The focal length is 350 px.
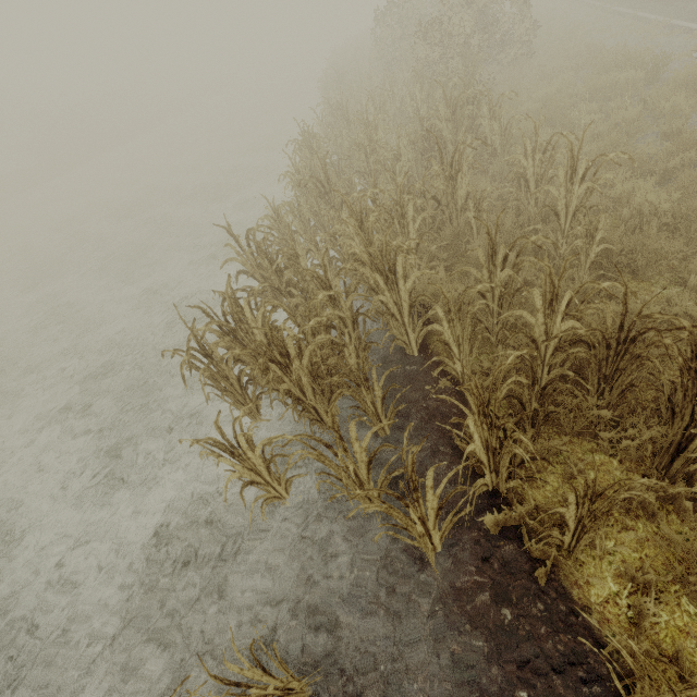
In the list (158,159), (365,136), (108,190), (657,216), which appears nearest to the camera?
(657,216)

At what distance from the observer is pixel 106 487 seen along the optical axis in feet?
16.5

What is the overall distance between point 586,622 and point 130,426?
6.34m

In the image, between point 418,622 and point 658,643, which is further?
point 418,622

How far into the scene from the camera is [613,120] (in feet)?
23.7

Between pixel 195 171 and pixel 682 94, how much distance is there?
1980cm

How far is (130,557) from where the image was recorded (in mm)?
4172

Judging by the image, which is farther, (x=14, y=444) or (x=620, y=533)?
(x=14, y=444)

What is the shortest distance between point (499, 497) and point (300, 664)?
2283 millimetres

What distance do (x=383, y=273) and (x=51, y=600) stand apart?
542 centimetres

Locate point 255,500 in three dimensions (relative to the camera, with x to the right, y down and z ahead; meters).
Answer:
(-0.92, 1.51, 3.46)

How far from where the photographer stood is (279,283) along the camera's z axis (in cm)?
558

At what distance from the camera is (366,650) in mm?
2887

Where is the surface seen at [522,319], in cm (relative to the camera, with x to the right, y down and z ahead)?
(226, -38, 454)

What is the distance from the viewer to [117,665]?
340 cm

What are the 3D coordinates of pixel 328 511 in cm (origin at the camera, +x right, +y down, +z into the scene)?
(-22, 178, 380)

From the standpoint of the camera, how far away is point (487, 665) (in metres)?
2.60

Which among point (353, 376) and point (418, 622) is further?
point (353, 376)

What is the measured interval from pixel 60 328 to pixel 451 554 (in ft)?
36.0

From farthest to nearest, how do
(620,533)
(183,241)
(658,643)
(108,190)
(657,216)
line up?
(108,190) > (183,241) > (657,216) > (620,533) > (658,643)

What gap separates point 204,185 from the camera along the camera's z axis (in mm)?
16094

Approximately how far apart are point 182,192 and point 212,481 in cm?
1608
